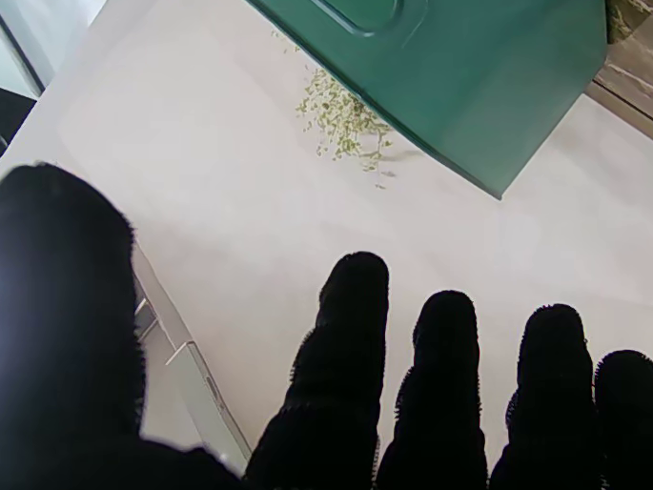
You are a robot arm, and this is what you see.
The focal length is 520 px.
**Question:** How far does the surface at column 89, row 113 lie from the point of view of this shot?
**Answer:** Roughly 115.6 cm

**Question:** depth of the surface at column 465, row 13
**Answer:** Roughly 24.6 cm

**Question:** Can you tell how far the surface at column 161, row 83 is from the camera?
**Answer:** Roughly 102.5 cm

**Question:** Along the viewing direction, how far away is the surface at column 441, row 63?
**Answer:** Roughly 25.2 cm

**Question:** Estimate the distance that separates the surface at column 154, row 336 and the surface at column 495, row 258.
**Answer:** Roughly 59.7 cm

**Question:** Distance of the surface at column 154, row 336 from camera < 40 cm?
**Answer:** No

